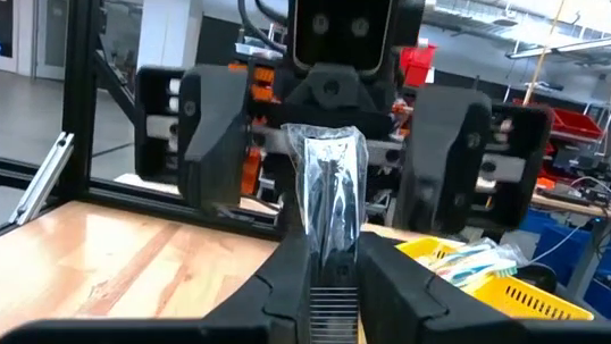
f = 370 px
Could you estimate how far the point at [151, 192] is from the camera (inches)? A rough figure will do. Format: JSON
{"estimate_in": 25}
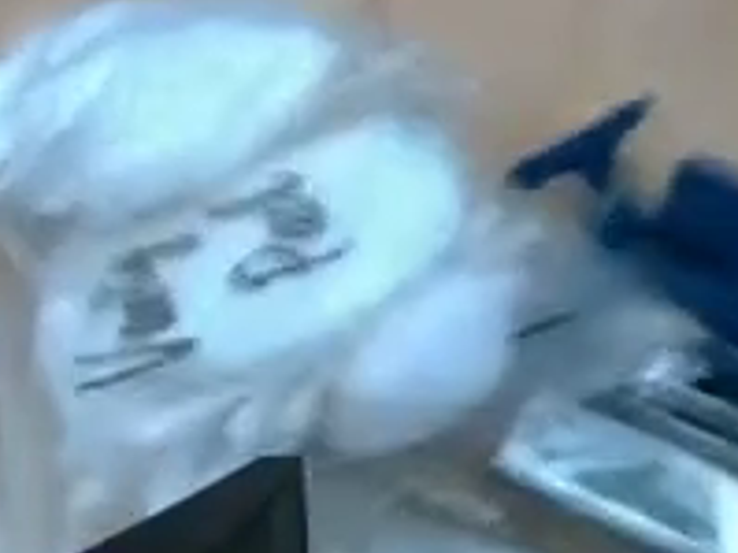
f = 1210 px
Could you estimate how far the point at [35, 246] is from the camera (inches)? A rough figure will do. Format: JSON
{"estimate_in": 9}
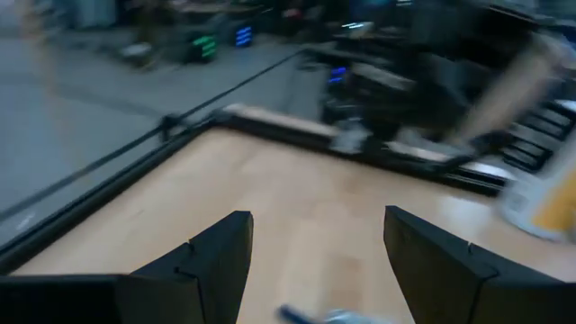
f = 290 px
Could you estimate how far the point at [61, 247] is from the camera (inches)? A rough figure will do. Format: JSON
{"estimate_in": 12}
